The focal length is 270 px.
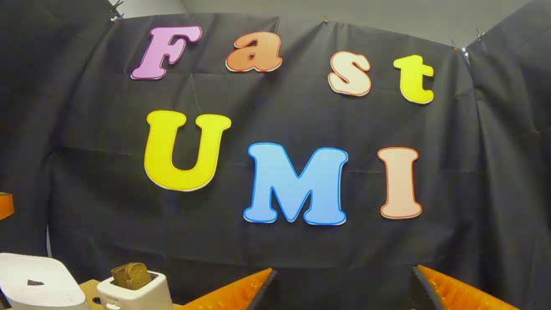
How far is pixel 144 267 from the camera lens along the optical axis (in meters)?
0.574

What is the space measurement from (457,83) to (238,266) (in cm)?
127.9

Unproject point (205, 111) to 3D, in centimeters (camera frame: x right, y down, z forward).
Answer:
(-26.3, -17.7, 96.1)

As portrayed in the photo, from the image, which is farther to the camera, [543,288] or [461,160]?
[461,160]

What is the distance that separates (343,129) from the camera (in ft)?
3.116

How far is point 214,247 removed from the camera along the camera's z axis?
82.9cm

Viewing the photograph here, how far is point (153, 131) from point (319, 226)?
2.311ft

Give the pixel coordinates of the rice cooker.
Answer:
(41, 292)

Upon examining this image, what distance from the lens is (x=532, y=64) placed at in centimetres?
62.6

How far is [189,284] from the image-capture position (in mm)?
796

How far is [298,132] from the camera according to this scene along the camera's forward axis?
945 mm

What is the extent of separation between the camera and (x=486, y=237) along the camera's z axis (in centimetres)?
66.3

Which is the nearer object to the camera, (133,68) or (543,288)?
(543,288)

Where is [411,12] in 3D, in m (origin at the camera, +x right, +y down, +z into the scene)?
(1.081, -1.429, 1.807)

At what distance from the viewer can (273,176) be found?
2.932 ft

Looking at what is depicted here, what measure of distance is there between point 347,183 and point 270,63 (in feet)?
2.023

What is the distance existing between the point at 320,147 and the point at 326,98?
229 mm

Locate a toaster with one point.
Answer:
(134,294)

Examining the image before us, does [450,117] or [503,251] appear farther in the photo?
[450,117]
